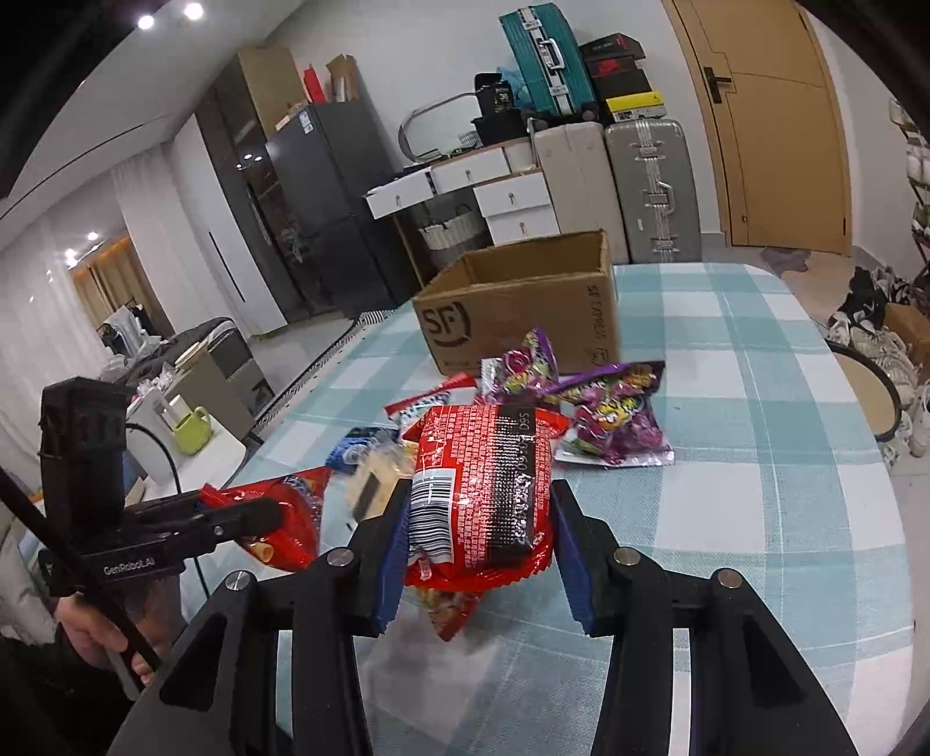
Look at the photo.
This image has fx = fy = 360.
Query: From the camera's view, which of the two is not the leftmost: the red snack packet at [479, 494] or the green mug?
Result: the red snack packet
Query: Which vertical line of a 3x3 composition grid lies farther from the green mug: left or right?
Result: right
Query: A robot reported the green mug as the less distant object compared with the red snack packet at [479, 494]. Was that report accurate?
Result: no
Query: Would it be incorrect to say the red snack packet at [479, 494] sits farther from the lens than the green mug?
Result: yes
